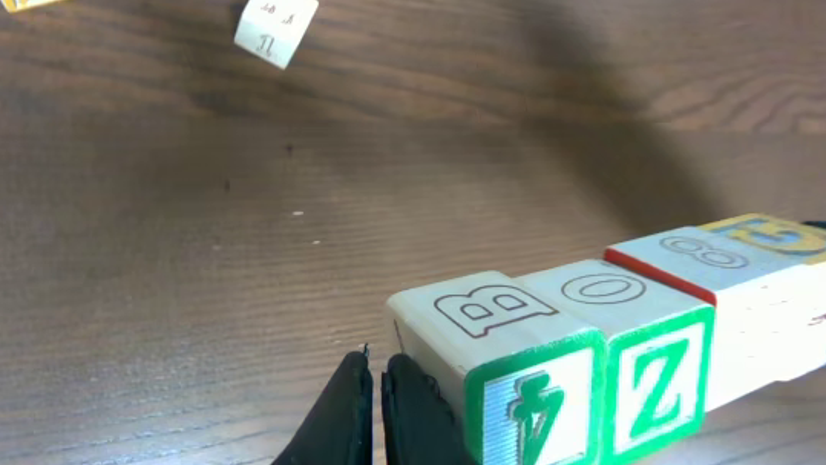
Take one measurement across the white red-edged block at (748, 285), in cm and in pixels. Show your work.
True size: about 4.2 cm
Endpoints: (724, 220), (783, 380)
Size in the image = sqrt((783 - 724)^2 + (380 - 220)^2) = 171 px
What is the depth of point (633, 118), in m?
0.39
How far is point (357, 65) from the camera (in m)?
0.29
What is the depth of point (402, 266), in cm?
27.8
